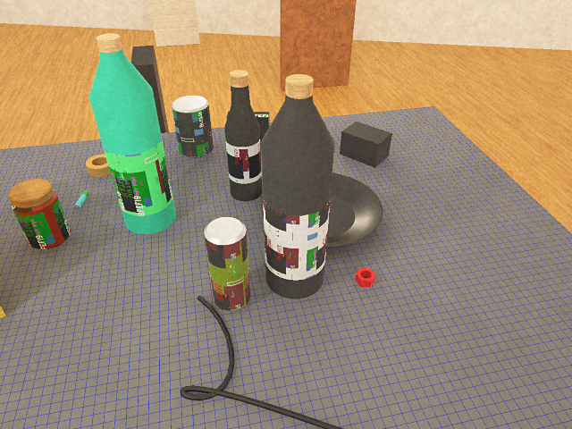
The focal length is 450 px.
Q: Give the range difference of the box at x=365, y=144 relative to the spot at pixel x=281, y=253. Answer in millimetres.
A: 307 mm.
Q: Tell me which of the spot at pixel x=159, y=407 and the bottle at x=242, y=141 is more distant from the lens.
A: The bottle at x=242, y=141.
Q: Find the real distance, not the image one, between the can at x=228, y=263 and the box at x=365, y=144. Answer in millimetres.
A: 458 mm.
